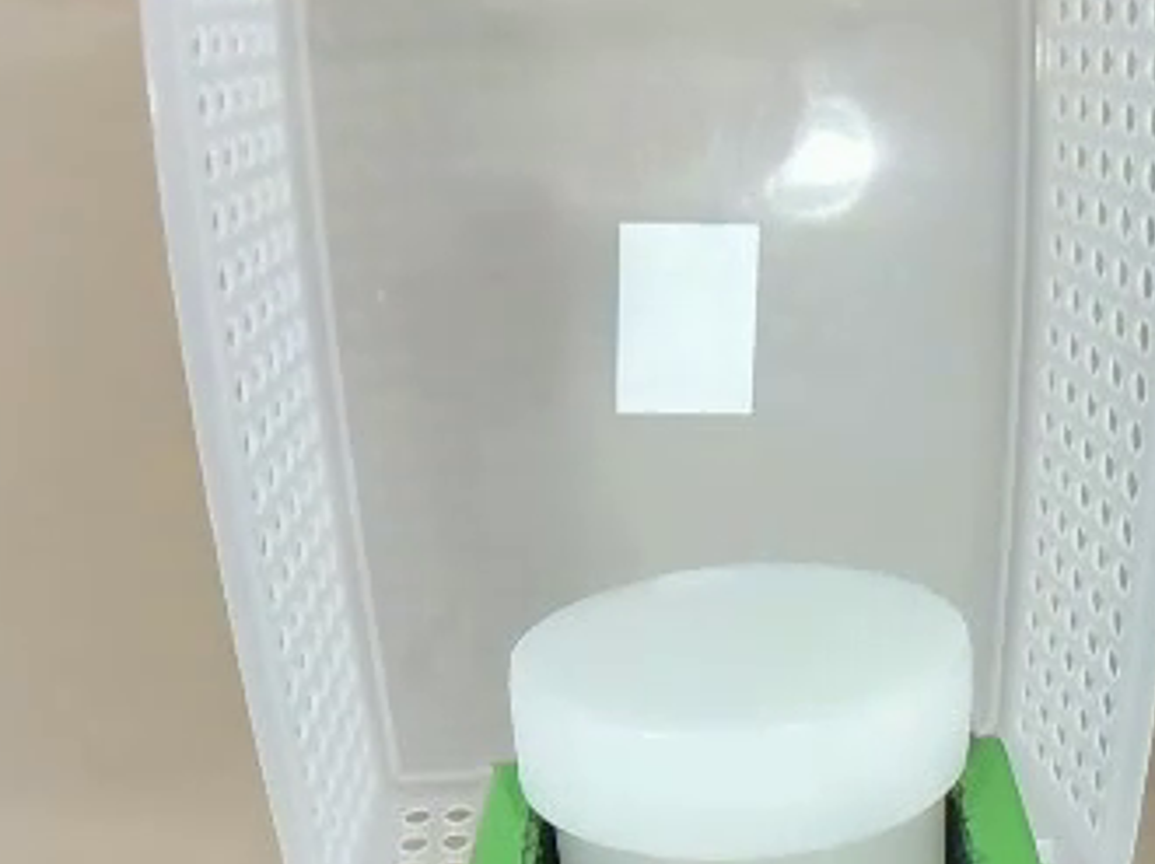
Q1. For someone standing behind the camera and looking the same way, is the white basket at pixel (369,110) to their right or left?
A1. left

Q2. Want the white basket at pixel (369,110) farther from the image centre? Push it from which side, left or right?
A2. right

